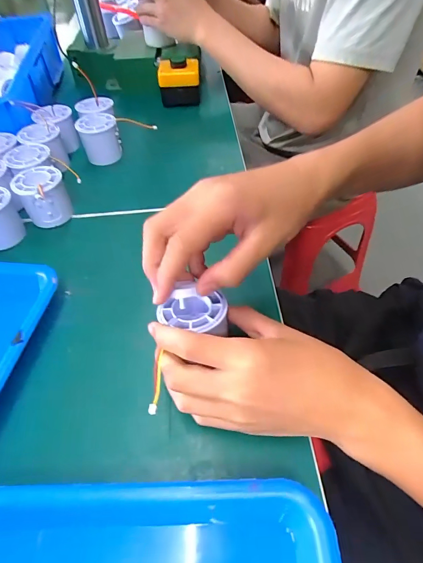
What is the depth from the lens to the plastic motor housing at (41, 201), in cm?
41.4
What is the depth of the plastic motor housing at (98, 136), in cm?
50.7
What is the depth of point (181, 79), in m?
0.593
